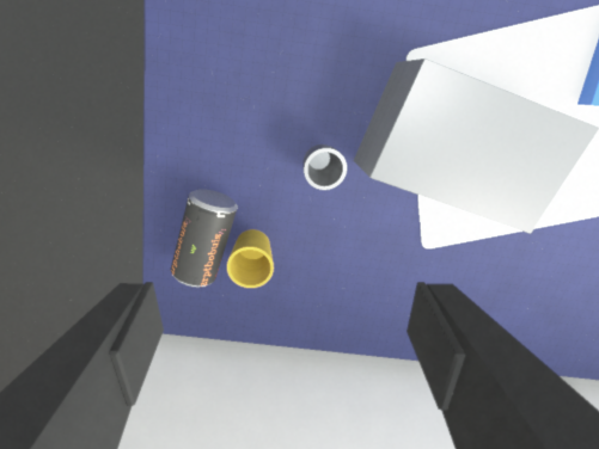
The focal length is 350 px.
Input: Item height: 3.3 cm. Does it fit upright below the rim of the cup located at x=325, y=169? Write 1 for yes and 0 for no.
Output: 1
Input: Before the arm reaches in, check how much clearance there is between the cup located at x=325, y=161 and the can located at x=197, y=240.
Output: 10.1 cm.
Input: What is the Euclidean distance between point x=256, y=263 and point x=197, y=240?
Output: 10.7 cm.
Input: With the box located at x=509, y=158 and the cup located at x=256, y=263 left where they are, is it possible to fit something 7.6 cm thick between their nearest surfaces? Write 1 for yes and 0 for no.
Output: 1
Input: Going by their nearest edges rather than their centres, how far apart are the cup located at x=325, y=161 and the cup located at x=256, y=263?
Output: 10.5 cm.
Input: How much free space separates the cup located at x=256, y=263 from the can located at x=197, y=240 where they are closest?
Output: 1.0 cm.
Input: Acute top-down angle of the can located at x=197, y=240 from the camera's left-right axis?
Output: 71 degrees.
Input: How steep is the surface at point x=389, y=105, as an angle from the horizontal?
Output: 90 degrees.
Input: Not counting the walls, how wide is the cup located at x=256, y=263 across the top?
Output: 5.4 cm.
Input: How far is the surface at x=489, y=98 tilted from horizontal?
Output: 0 degrees.
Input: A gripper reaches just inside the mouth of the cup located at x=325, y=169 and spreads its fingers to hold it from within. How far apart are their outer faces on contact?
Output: 4.3 cm.
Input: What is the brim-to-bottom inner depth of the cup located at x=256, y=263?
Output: 6.5 cm.
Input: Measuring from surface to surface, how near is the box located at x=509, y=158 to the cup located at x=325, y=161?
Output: 2.1 cm.
